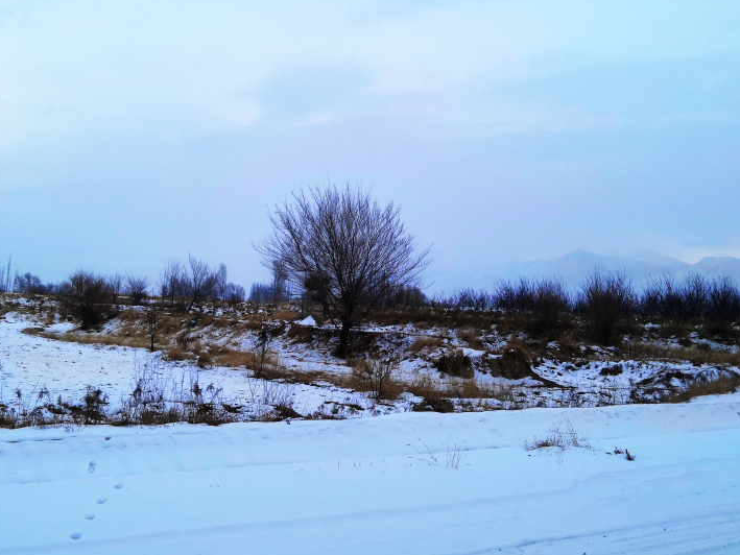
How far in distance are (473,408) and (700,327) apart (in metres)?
21.7

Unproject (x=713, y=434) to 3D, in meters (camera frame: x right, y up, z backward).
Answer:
(5.54, -2.51, -9.46)

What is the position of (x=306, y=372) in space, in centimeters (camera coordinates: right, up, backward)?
(-209, -310, -1881)

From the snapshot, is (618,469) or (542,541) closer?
(542,541)

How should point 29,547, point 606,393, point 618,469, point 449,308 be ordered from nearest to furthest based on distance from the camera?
point 29,547 → point 618,469 → point 606,393 → point 449,308

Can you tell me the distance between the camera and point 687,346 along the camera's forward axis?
25.8 meters

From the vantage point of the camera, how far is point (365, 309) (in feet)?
82.8

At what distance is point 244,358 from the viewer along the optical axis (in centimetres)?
2128

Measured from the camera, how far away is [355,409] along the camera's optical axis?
12.1 metres

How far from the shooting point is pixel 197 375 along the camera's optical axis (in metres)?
16.3

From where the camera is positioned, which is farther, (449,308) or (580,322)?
(449,308)

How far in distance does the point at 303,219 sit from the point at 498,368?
9.92 m

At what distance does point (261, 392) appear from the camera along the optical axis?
13702mm

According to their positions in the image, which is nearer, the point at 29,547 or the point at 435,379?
the point at 29,547

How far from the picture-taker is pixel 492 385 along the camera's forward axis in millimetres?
17626

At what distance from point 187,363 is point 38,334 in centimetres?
1298

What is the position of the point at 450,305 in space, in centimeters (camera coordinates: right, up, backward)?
(585, -196, -4150)

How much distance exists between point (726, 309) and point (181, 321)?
3082 cm

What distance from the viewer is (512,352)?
2029cm

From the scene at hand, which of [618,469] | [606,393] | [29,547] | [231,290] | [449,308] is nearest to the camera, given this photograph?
[29,547]

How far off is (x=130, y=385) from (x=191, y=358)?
245 inches

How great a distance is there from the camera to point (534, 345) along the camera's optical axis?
962 inches

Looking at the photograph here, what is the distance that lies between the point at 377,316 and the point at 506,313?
306 inches
